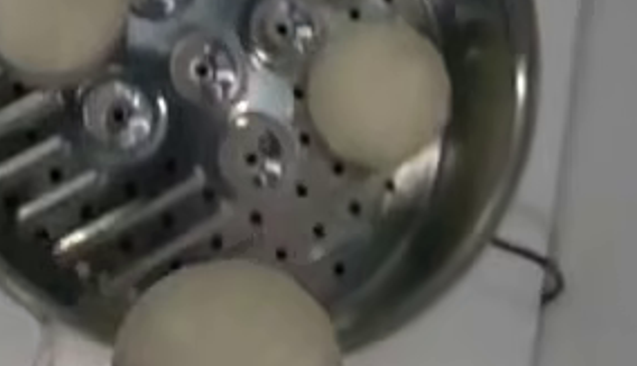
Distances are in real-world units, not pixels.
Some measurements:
* **measured distance pixel (552, 203) to pixel (501, 236):** 2.3 inches
* **pixel (501, 183) depth (from camera):** 14.6 inches
* **distance camera to pixel (501, 236):** 24.5 inches
* **pixel (620, 14) z-depth:** 26.4 inches
* **camera-nearest of pixel (552, 203) and pixel (247, 230):** Pixel (247, 230)
* **straight-line distance pixel (247, 230) to pixel (501, 183):** 4.9 inches
* **sensor-to-pixel (342, 75) distance:** 15.4 inches
* **pixel (75, 223) distance from viewpoint:** 13.8 inches
